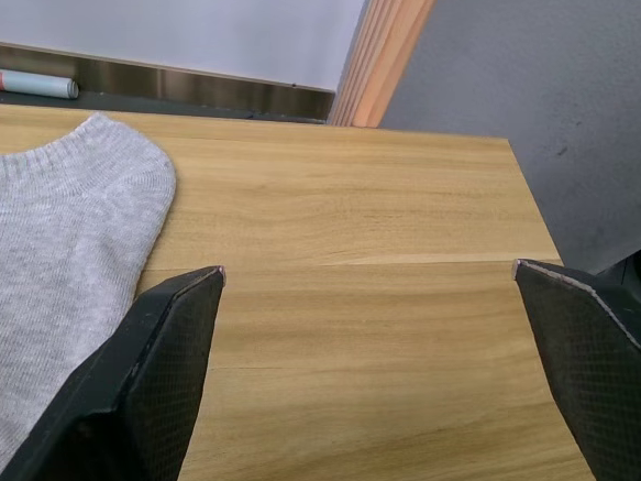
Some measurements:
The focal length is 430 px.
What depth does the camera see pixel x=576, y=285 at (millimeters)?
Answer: About 79 mm.
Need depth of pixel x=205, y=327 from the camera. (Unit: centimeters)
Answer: About 9.2 cm.
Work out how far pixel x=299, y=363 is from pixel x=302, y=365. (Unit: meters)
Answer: About 0.002 m.
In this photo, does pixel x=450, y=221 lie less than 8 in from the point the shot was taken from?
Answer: No.
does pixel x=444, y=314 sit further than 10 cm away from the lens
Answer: Yes.
